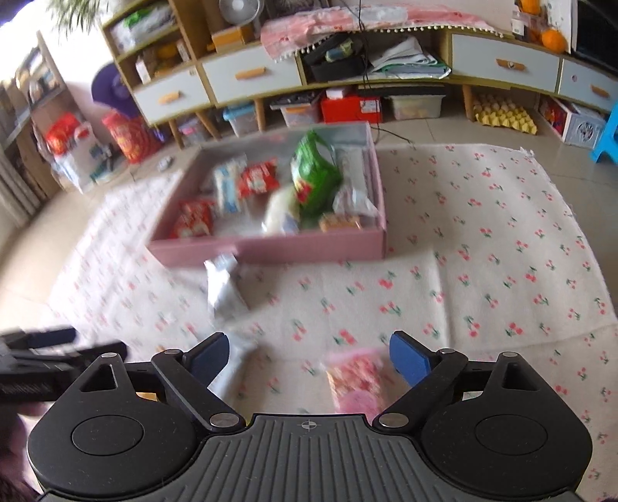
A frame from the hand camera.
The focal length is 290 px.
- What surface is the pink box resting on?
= a white cloth with a small red pattern
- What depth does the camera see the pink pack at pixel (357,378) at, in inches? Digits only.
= 7.3
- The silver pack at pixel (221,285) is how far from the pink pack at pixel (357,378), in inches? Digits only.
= 5.9
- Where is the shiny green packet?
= inside the pink box
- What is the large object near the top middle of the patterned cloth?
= It is an open pink box holding several packets.
